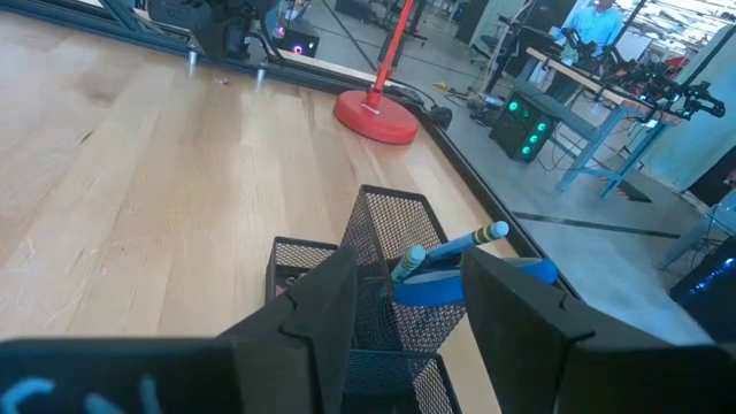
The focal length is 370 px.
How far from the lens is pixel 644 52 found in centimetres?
331.4

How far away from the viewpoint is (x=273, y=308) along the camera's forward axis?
0.068 meters

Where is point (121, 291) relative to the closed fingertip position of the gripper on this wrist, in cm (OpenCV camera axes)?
(-17.8, 4.1, 14.2)

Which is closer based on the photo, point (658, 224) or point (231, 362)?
point (231, 362)

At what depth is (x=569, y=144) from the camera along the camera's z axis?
141.42 inches

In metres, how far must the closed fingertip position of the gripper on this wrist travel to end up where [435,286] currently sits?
0.056

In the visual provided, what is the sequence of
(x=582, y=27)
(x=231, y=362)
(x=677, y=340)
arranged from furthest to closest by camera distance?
(x=582, y=27), (x=677, y=340), (x=231, y=362)

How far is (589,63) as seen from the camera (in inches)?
125.96

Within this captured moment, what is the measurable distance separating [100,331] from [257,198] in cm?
18.4

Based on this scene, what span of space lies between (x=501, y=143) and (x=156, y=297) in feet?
12.190

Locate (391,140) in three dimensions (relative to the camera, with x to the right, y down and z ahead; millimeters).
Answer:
(37, -102, 601)

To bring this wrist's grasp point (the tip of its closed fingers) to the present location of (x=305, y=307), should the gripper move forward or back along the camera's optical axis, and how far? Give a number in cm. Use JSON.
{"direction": "back", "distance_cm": 3.9}

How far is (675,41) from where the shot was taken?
10.874 ft

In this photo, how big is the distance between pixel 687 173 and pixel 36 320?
5.009 m

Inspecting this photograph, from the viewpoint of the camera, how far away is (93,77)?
0.456m

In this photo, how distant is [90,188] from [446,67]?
5.453 m

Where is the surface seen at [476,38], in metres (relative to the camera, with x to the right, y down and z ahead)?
(1.363, -2.084, 4.684)

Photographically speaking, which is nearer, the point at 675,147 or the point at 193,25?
the point at 193,25

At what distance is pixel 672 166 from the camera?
3885 mm

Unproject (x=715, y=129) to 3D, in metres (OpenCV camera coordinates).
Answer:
(3.379, -0.727, 3.599)

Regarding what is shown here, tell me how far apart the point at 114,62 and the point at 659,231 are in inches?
164.14

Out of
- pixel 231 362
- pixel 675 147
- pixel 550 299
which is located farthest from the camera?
pixel 675 147

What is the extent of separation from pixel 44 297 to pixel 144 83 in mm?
349

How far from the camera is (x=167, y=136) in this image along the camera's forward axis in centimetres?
41.3

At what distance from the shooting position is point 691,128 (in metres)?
3.715

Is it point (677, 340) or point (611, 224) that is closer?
point (677, 340)

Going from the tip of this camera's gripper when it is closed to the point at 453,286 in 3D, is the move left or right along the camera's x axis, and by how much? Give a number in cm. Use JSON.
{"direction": "right", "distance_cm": 2.5}
